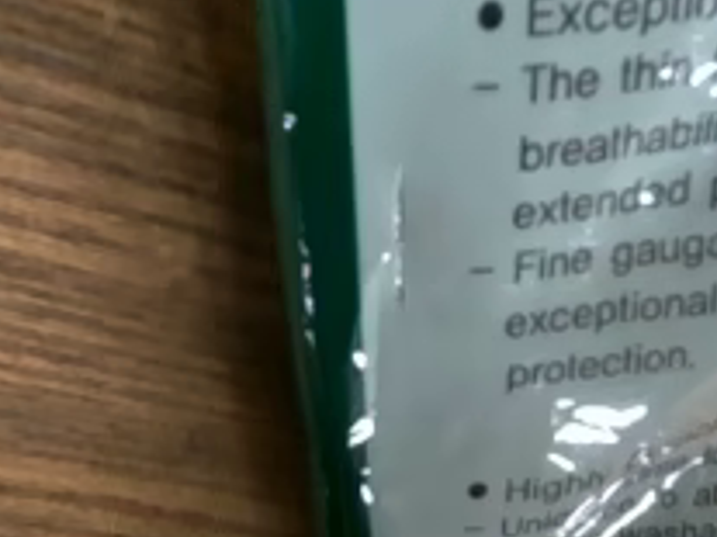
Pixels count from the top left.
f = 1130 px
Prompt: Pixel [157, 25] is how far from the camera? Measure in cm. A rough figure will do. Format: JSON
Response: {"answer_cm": 6}

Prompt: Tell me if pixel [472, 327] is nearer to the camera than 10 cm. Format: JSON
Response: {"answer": true}

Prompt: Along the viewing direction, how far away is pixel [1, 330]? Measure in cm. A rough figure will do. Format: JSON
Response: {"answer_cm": 7}

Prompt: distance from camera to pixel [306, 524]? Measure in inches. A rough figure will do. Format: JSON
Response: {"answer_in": 3}

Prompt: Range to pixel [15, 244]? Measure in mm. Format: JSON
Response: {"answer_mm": 67}

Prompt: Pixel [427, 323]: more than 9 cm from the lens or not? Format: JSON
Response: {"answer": false}

